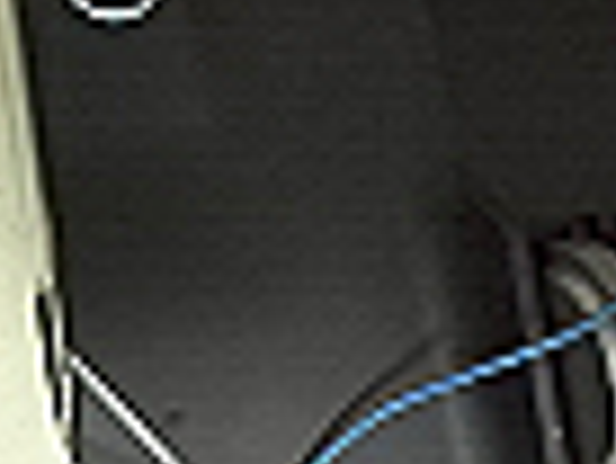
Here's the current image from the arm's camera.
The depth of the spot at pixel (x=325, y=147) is 44.2 cm.
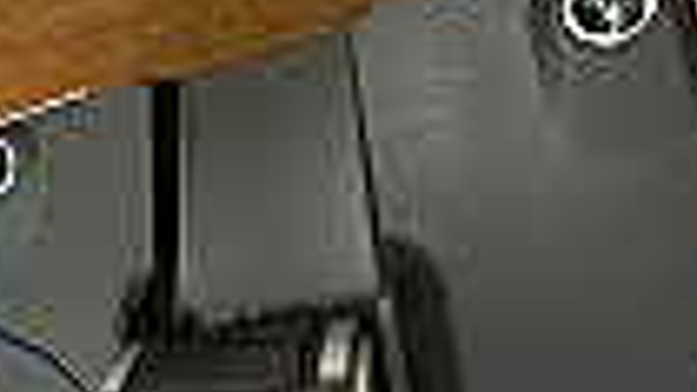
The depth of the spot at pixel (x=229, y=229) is 50.8 cm.
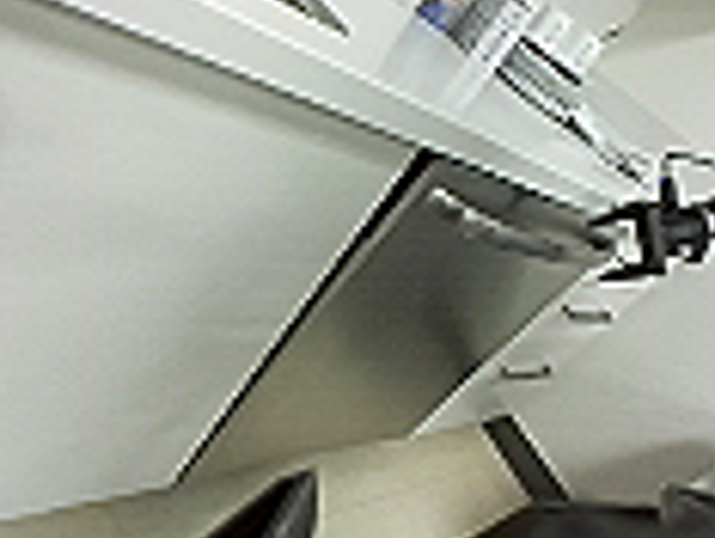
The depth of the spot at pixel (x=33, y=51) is 37.7 cm.
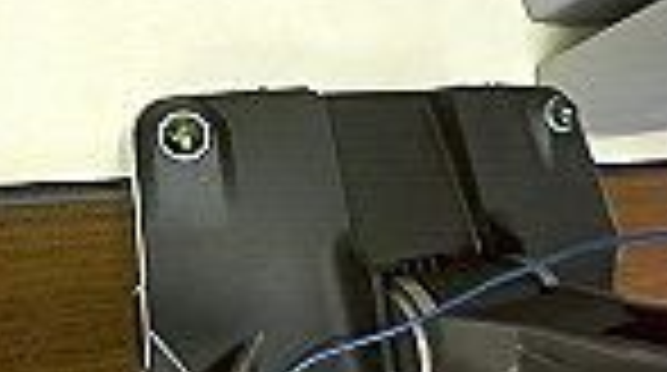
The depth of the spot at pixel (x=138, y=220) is 41.0 cm.
